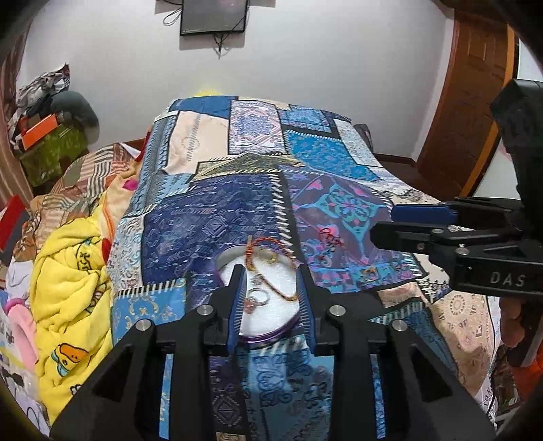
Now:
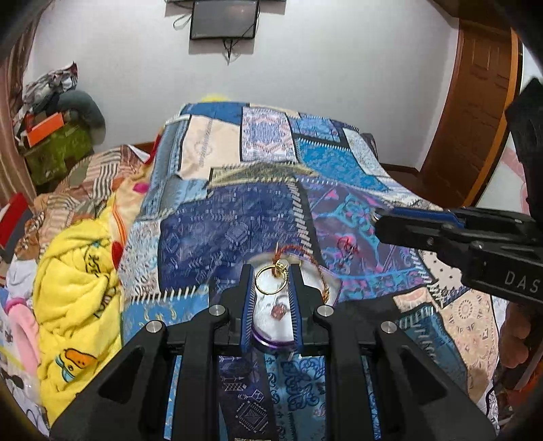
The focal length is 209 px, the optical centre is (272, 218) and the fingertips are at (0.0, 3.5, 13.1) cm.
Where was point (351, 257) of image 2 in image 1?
[333, 249]
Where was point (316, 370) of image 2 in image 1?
[289, 366]
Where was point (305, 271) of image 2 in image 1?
[280, 265]
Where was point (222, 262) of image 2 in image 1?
[199, 255]
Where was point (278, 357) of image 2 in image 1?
[250, 352]
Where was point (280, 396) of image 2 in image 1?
[251, 392]
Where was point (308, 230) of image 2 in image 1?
[288, 222]
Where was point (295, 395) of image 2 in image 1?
[267, 391]
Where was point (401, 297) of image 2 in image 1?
[387, 291]
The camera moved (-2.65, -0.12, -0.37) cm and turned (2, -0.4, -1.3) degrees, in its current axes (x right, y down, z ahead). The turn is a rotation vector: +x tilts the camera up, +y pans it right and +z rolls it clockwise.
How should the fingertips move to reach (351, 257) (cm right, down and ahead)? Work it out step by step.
Match in image 1: (333, 249)
Lens distortion: too large to triangulate
Estimated depth ≈ 26.6 cm
Right of the camera ≈ 10.7 cm
Down from the camera ≈ 5.3 cm
Offset = (right, down, depth) − fingertips = (10.7, 5.3, 26.6) − (0.0, 3.5, 13.1) = (10.7, 1.8, 13.5) cm
If I closed now, would that point be between the fingertips? no
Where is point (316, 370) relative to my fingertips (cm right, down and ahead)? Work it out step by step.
Match in image 1: (289, 366)
Lens distortion: too large to triangulate
Estimated depth ≈ 14.9 cm
Right of the camera ≈ 4.0 cm
Down from the camera ≈ 13.8 cm
Offset = (right, down, depth) − fingertips = (4.0, 13.8, 14.9) − (0.0, 3.5, 13.1) = (4.0, 10.3, 1.8) cm
If I closed now, would that point be between the fingertips? no
